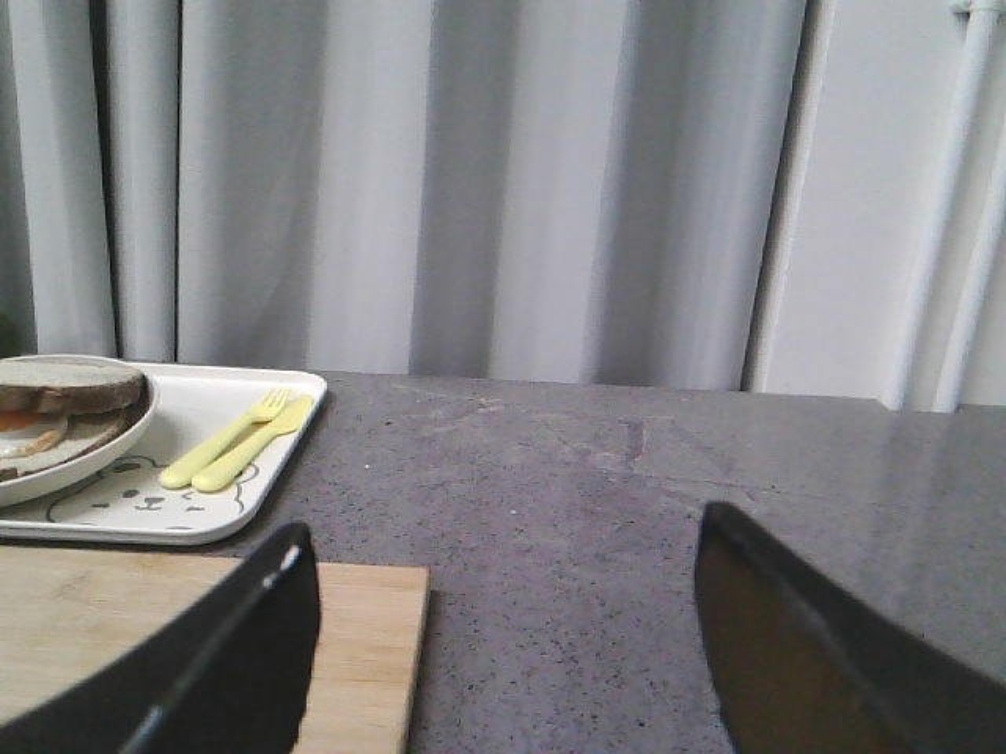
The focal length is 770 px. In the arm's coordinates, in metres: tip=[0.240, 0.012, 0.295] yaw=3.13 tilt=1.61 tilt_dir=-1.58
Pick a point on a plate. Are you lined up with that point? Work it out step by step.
Plate: pixel (54, 478)
Where the gripper would land if lowered vertically: below the picture
Error right in the picture: about -0.270 m
Error up in the picture: about 0.320 m
Picture right, in the arm's axes = (cos(yaw), sin(yaw)) = (cos(3.13), sin(3.13)) = (-1.000, 0.012)
Picture up, in the arm's axes = (-sin(yaw), cos(yaw)) = (-0.012, -1.000)
Move = error right * picture right + error up * picture up = -0.270 * (-1.000, 0.012) + 0.320 * (-0.012, -1.000) = (0.266, -0.323) m
New position = tip + move = (0.240, 0.012) + (0.266, -0.323) = (0.506, -0.311) m
Length of the move = sqrt(0.266^2 + (-0.323)^2) = 0.418 m
Lined up (within 0.02 m)? 0.418 >= 0.02, so no
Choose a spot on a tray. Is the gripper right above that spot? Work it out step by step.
Tray: pixel (120, 503)
Where the gripper would land if lowered vertically: below the picture
Error right in the picture: about -0.239 m
Error up in the picture: about 0.331 m
Picture right, in the arm's axes = (cos(yaw), sin(yaw)) = (cos(3.13), sin(3.13)) = (-1.000, 0.012)
Picture up, in the arm's axes = (-sin(yaw), cos(yaw)) = (-0.012, -1.000)
Move = error right * picture right + error up * picture up = -0.239 * (-1.000, 0.012) + 0.331 * (-0.012, -1.000) = (0.235, -0.334) m
New position = tip + move = (0.240, 0.012) + (0.235, -0.334) = (0.475, -0.322) m
Length of the move = sqrt(0.235^2 + (-0.334)^2) = 0.408 m
Lined up (within 0.02 m)? 0.408 >= 0.02, so no
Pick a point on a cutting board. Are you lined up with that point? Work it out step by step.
Cutting board: pixel (79, 605)
Where the gripper would land if lowered vertically: below the picture
Error right in the picture: about -0.200 m
Error up in the picture: about 0.214 m
Picture right, in the arm's axes = (cos(yaw), sin(yaw)) = (cos(3.13), sin(3.13)) = (-1.000, 0.012)
Picture up, in the arm's axes = (-sin(yaw), cos(yaw)) = (-0.012, -1.000)
Move = error right * picture right + error up * picture up = -0.200 * (-1.000, 0.012) + 0.214 * (-0.012, -1.000) = (0.197, -0.216) m
New position = tip + move = (0.240, 0.012) + (0.197, -0.216) = (0.437, -0.204) m
Length of the move = sqrt(0.197^2 + (-0.216)^2) = 0.292 m
Lined up (within 0.02 m)? 0.292 >= 0.02, so no
